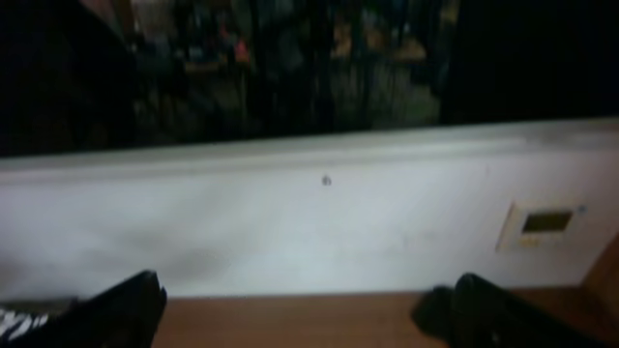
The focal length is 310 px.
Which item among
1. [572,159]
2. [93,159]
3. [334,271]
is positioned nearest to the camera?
[572,159]

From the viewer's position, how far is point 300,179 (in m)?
0.558

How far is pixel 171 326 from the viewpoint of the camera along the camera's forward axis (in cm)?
70.5

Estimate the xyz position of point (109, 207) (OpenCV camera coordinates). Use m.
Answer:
(-0.385, 0.067, 0.609)

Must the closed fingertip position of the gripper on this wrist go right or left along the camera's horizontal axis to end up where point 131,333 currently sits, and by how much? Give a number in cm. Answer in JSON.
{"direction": "left", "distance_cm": 4.6}

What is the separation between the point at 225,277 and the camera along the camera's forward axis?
0.726 m

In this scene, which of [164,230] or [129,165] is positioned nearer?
[129,165]

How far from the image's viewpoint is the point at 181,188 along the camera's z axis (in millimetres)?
579

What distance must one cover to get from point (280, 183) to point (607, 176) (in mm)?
563

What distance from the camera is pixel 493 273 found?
0.694 meters

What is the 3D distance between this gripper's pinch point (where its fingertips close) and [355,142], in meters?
0.455

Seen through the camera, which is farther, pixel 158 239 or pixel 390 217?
pixel 158 239

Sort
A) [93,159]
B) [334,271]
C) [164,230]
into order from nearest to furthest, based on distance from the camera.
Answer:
[93,159] < [164,230] < [334,271]

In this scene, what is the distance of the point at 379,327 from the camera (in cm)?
66.6

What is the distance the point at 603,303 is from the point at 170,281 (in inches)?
37.91

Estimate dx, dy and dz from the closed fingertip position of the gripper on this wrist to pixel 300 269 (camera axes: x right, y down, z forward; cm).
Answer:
(-1.4, 18.0, 60.7)

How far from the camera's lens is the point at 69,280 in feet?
2.460

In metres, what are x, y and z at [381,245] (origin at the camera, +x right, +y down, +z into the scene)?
(0.155, 0.150, 0.651)

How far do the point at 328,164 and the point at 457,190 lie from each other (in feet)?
0.791

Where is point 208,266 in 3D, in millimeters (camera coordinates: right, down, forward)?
(-221, 210, 705)

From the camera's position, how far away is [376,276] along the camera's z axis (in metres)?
0.710

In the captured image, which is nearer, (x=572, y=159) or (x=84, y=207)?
(x=572, y=159)

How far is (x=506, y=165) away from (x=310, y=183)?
33.3 centimetres

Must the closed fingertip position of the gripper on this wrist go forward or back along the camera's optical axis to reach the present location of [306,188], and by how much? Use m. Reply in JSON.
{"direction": "forward", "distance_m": 0.476}

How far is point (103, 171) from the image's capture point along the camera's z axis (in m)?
0.562

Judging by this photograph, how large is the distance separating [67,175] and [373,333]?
2.212 ft

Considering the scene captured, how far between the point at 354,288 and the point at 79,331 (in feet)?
2.413
